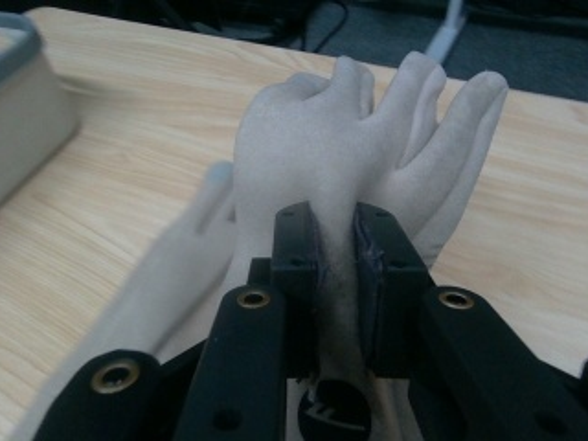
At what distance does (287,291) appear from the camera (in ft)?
0.243

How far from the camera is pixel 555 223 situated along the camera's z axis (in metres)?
0.255

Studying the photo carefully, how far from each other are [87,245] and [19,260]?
0.047 metres

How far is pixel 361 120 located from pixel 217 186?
0.203 m

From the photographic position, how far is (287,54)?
0.404m

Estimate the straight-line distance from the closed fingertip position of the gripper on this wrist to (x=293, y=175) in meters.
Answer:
0.022

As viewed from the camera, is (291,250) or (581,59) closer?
(291,250)

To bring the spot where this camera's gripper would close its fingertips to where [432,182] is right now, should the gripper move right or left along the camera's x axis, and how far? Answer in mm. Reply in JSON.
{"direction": "right", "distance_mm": 35}

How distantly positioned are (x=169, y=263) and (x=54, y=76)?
188 mm

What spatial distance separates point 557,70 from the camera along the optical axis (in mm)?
1275

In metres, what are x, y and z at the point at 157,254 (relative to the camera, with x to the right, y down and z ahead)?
(-0.092, 0.023, 0.268)

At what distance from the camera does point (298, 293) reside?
0.074 m

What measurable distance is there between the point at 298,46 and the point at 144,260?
141.8 centimetres

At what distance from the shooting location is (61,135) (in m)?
0.335

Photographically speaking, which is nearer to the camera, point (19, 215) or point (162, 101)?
point (19, 215)

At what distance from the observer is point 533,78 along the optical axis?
4.146 ft

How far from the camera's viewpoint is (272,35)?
5.119 feet

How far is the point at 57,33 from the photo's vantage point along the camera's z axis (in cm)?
47.0

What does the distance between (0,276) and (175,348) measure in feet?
0.462

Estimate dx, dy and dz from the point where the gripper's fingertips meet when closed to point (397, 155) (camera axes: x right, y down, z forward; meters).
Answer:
(0.023, -0.026, 0.006)

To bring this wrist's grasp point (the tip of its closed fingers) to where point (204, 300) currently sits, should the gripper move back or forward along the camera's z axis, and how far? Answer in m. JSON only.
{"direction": "forward", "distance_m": 0.132}

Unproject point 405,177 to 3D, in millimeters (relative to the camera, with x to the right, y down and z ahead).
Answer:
(33, -13, 121)

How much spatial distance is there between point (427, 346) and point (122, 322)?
0.217 metres

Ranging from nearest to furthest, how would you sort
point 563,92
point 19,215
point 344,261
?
point 344,261 → point 19,215 → point 563,92

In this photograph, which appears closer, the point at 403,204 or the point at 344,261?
the point at 344,261

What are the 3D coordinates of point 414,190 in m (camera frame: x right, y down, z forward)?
(0.037, -0.009, 0.122)

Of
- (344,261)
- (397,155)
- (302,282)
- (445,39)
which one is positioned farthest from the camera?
(445,39)
